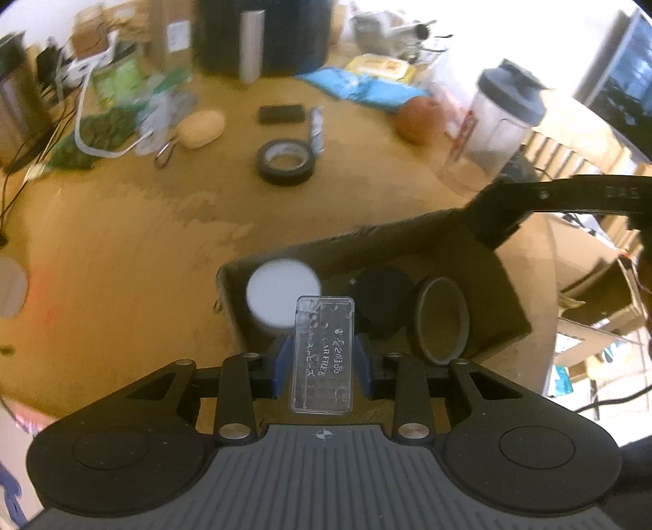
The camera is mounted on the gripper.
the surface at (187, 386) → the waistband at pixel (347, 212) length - no waistband visible
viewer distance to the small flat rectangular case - 13.7 centimetres
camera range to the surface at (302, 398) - 12.8 centimetres
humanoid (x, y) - not in this picture
